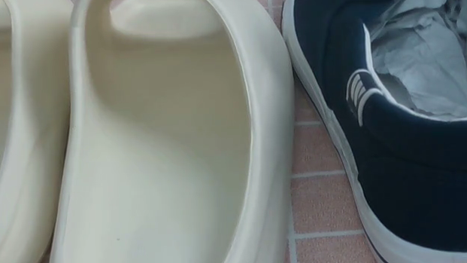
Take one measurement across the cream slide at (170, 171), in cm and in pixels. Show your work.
Physical span: about 9.7 cm
Endpoints: (65, 163), (289, 182)
Apparent span = sqrt((289 - 65)^2 + (182 - 163)^2) = 225 px
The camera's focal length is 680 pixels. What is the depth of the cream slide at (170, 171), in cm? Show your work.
Depth = focal length * physical span / apparent span = 680 * 9.7 / 225 = 29.3 cm
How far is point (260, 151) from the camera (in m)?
0.280
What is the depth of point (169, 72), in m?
0.370
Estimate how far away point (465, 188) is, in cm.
23.5
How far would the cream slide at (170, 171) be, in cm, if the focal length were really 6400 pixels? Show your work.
Depth = focal length * physical span / apparent span = 6400 * 9.7 / 225 = 275.9 cm
